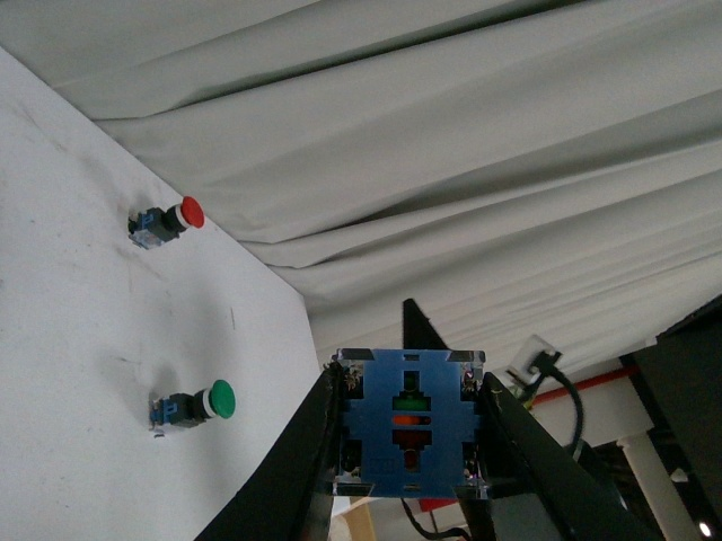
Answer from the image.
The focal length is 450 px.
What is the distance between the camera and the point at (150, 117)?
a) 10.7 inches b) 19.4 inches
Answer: b) 19.4 inches
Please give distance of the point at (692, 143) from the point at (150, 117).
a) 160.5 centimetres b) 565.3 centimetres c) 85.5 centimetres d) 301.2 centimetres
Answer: c) 85.5 centimetres
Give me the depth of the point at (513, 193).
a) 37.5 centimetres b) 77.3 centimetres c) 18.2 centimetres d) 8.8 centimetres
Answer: b) 77.3 centimetres
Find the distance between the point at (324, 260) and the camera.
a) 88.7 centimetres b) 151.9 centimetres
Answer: a) 88.7 centimetres
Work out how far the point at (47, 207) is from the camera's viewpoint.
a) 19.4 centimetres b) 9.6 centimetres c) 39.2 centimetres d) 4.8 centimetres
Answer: c) 39.2 centimetres
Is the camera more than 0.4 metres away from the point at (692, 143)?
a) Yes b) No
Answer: a) Yes
